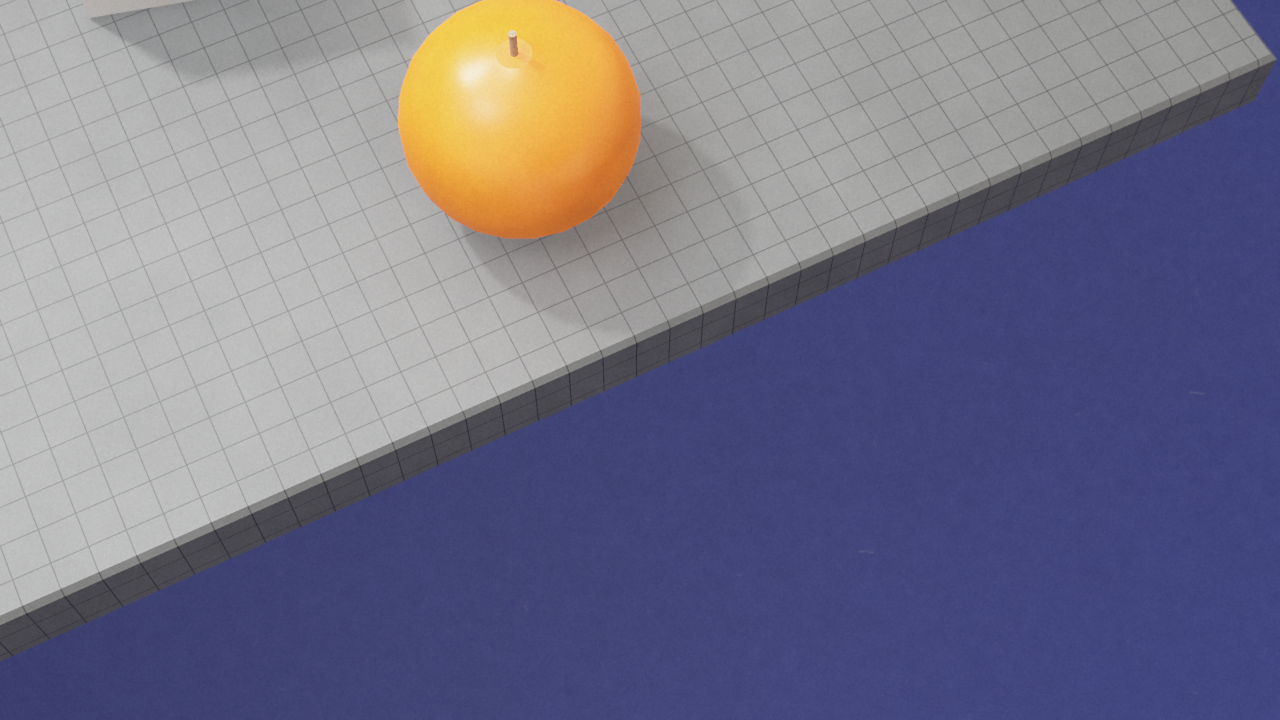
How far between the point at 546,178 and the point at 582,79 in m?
0.03

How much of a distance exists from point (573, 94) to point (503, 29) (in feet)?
0.10

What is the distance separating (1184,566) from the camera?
1.39m

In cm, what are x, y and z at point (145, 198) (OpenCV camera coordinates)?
(-16.6, -5.4, 63.4)

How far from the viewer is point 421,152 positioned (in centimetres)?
58.4

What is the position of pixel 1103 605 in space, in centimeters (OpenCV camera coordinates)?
(33.8, 17.9, 137.6)

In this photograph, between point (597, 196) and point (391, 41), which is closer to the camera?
point (597, 196)

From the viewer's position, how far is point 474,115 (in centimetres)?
57.1

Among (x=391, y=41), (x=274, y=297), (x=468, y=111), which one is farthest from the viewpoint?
(x=391, y=41)

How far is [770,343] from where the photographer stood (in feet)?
4.81

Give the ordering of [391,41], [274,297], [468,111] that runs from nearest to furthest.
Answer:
[468,111] → [274,297] → [391,41]

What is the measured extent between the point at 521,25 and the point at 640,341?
109mm

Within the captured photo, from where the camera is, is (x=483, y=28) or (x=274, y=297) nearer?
(x=483, y=28)

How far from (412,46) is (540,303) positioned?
11.2 centimetres

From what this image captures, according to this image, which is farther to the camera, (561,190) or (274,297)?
(274,297)

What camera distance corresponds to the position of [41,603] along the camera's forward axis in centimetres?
57.4

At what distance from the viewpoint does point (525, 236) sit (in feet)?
1.97

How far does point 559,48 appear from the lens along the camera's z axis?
577 mm

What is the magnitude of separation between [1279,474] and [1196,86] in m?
0.84

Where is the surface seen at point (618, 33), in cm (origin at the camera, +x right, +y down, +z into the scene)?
(-0.8, -11.5, 66.4)

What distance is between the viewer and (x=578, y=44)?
581 mm

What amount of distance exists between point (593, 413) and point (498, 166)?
874 millimetres

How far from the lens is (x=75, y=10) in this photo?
668 millimetres
